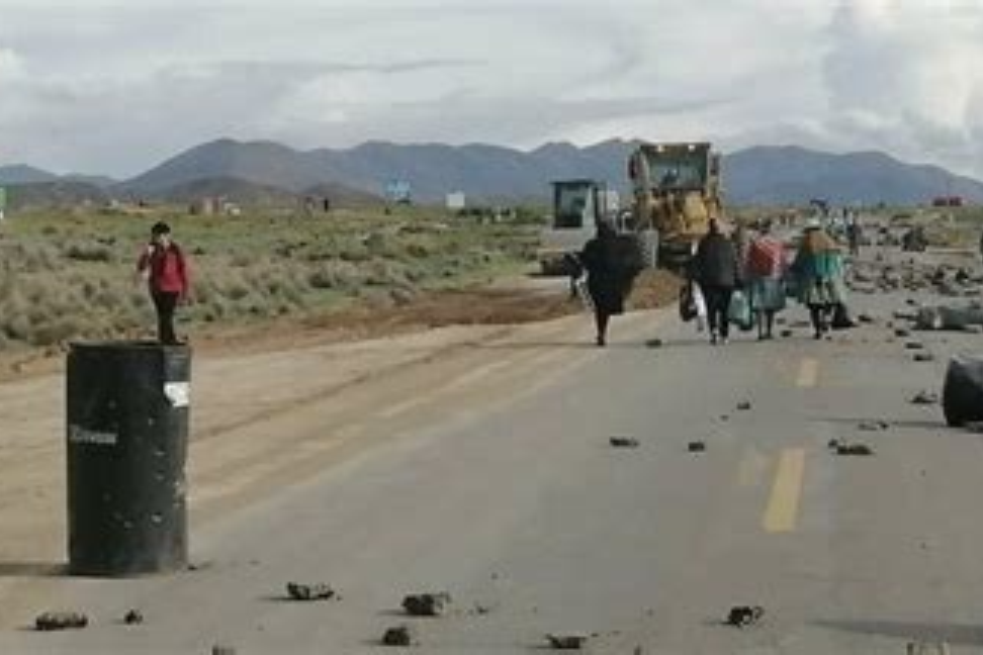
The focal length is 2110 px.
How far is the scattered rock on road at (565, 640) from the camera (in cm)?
861.7
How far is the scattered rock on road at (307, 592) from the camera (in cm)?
973.4
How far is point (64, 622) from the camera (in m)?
9.039
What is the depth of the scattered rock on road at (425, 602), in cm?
934.4
